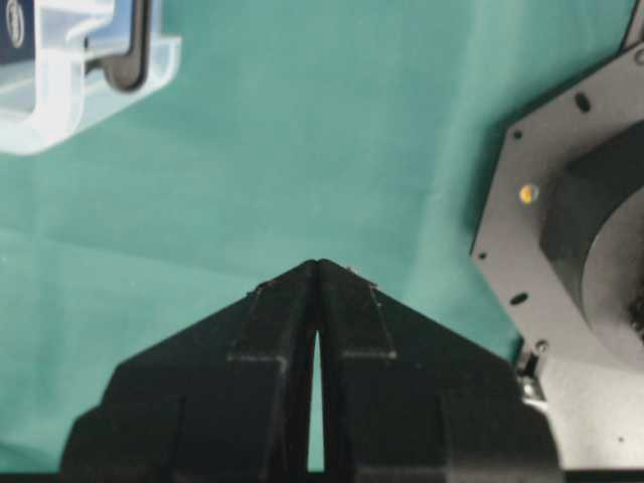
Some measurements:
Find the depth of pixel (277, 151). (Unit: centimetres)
42.5 centimetres.
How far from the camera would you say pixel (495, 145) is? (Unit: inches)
16.1 inches.
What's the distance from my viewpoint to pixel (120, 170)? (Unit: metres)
0.441 metres.
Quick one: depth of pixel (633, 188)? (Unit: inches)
13.4 inches.
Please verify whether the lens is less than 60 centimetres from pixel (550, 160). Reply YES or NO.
YES.
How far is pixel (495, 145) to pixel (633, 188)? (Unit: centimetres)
9.3 centimetres.
